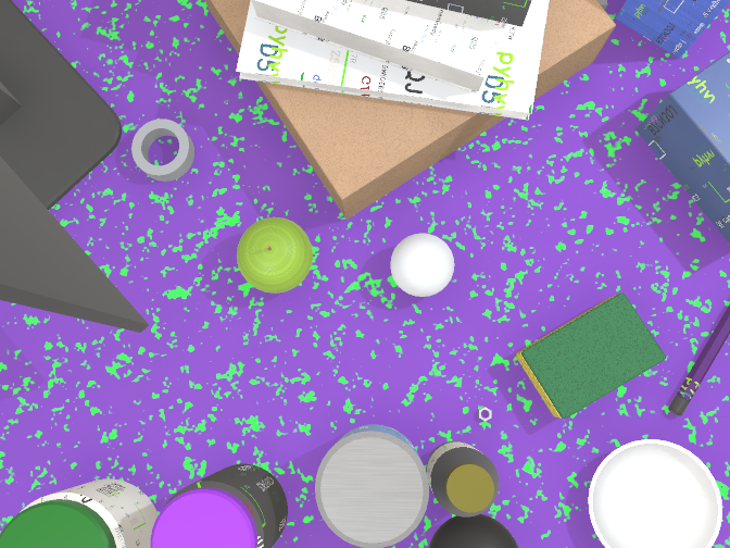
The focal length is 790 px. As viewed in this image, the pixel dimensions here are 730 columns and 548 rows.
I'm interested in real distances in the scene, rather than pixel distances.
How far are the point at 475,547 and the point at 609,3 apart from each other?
44.8cm

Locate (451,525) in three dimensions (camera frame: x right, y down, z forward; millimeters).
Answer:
(61, 179, 567)

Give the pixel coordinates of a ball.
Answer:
(422, 264)

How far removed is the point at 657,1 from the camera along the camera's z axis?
0.612 m

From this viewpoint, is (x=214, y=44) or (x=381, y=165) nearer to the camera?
(x=381, y=165)

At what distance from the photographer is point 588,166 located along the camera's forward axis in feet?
2.128

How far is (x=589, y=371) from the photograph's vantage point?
0.592 m

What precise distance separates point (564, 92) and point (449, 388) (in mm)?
260

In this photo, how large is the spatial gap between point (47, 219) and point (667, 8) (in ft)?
1.577

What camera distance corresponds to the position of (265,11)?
0.571m

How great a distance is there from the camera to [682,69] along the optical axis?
25.92 inches

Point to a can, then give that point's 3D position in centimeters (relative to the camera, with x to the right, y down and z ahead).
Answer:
(372, 487), at (0.4, 13.7, 50.9)

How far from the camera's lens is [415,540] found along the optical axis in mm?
610

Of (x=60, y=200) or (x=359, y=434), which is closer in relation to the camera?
(x=359, y=434)

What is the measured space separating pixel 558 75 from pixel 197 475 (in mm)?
426

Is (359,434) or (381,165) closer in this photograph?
(359,434)

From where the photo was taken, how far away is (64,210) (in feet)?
2.152

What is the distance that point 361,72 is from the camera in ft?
1.897

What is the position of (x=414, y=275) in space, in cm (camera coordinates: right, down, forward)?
(3.7, 0.1, 59.4)
